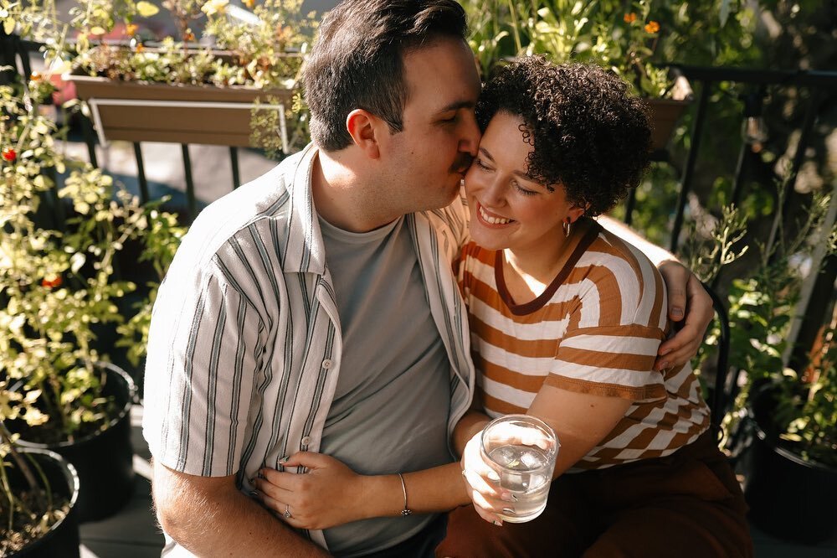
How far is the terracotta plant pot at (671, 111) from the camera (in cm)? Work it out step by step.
Endpoints: (688, 80), (652, 148)
Actual span ≈ 23.0 cm
Apparent span = √((688 − 652)² + (148 − 80)²) = 77 px
Focal length ≈ 730 px
Depth = focal length × actual span ÷ apparent span = 730 × 23.0 ÷ 77 = 218.1 cm
